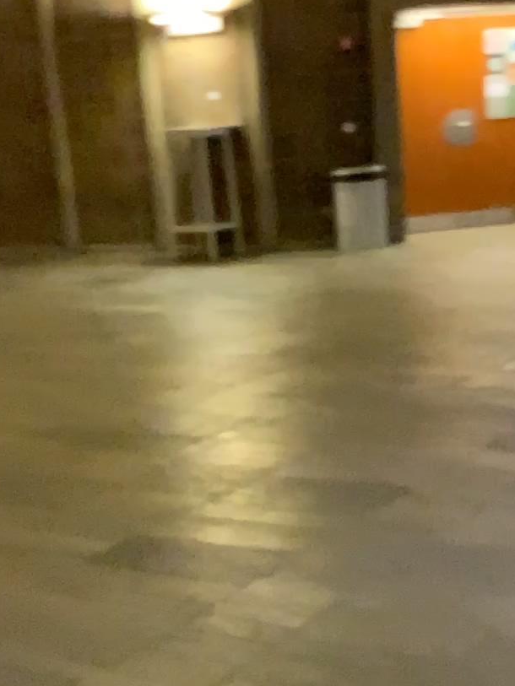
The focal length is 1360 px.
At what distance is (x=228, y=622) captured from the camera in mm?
3411

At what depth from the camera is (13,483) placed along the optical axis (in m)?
4.76

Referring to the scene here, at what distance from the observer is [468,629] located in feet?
10.7

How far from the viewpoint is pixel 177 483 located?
4.68 m
